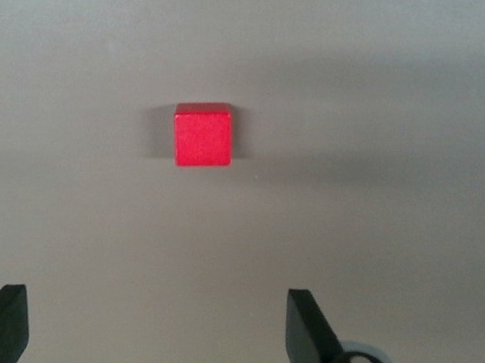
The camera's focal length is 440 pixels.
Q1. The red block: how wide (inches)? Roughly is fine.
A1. 2 in.

